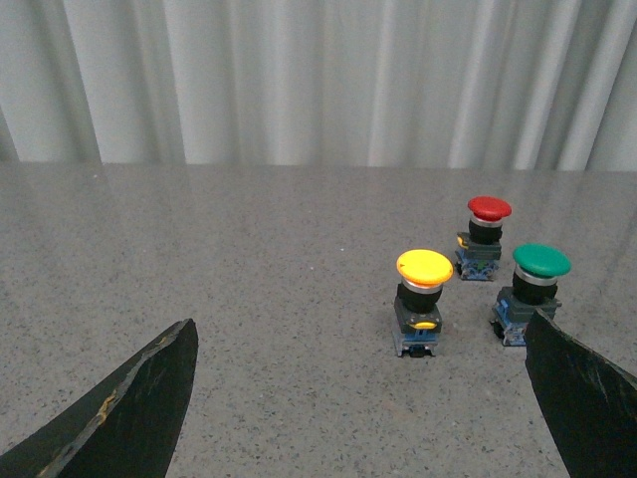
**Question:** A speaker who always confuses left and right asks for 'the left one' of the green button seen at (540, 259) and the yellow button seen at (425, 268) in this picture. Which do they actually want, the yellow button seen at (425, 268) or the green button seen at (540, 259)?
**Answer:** the green button

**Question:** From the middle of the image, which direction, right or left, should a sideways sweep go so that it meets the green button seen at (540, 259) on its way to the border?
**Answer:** right

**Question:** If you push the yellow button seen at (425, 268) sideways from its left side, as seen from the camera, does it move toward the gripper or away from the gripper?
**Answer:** away from the gripper

